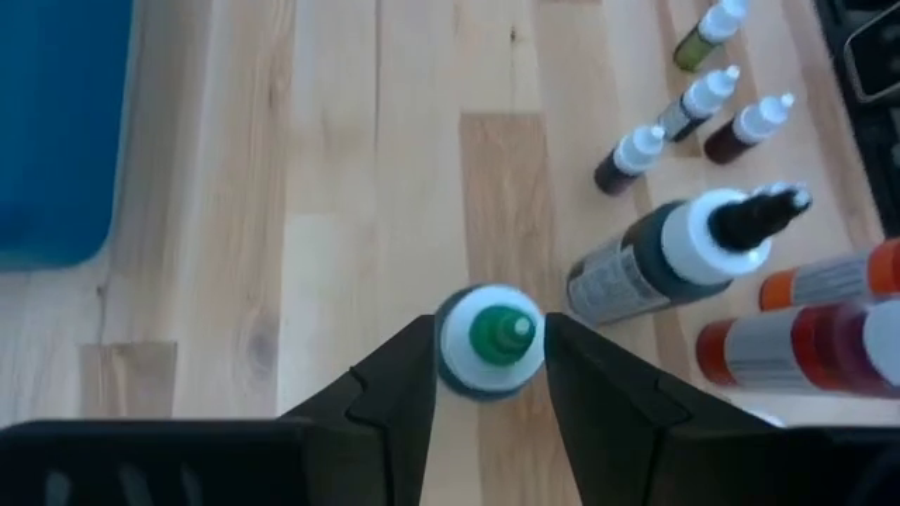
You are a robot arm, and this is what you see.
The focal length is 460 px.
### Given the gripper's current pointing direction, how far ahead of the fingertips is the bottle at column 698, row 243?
1.1 inches.

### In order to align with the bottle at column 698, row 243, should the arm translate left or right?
Right.

